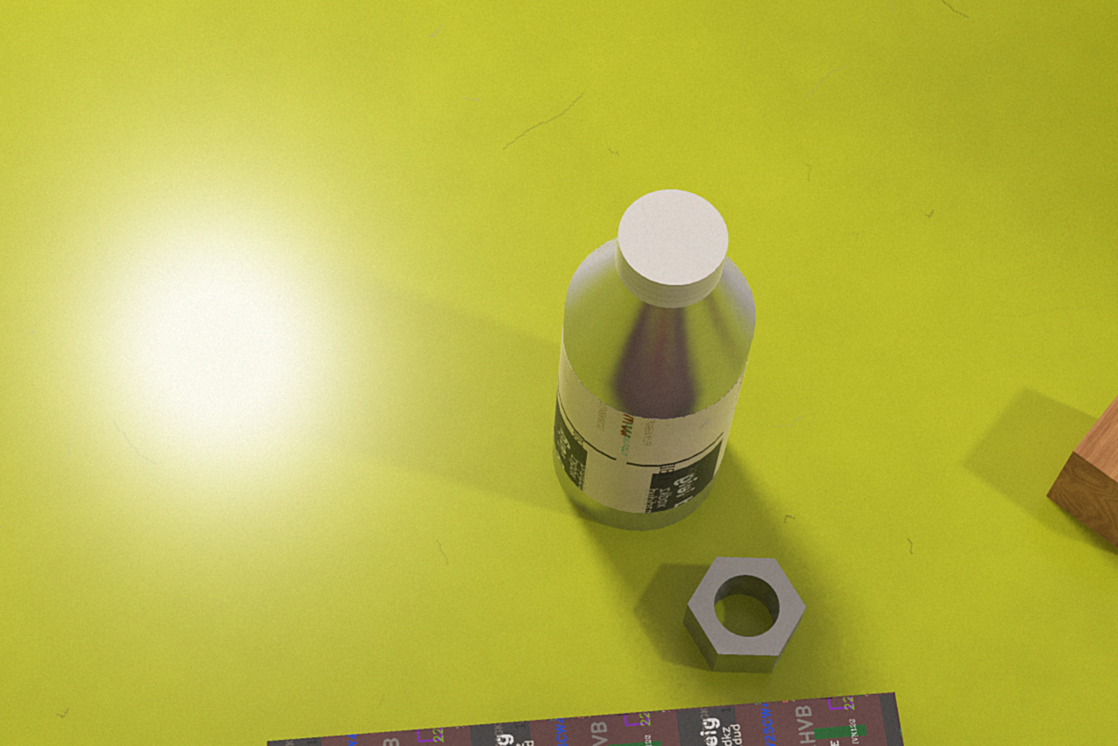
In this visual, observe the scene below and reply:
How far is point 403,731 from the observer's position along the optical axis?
630mm

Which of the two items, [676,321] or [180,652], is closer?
[676,321]

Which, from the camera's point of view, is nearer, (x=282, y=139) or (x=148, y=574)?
(x=148, y=574)

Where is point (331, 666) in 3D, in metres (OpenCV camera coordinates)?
(-0.071, 0.092, 0.677)

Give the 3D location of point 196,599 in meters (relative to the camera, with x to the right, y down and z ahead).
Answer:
(-0.115, 0.072, 0.685)

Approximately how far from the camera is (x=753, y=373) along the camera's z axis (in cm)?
72.9

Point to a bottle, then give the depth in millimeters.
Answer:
[651,364], 608 millimeters

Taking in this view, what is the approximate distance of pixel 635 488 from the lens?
0.671 metres

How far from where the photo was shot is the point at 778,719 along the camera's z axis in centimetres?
63.6

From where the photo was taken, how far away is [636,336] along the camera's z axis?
1.981ft

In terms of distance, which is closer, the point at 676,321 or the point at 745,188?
the point at 676,321

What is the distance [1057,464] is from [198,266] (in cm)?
29.6

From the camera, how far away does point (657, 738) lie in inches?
24.89

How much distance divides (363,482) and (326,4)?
191 mm

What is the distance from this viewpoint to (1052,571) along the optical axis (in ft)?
2.299

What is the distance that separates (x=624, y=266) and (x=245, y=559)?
18.0cm

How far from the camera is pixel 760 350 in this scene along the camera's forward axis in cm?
73.3

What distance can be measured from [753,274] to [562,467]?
10.5cm
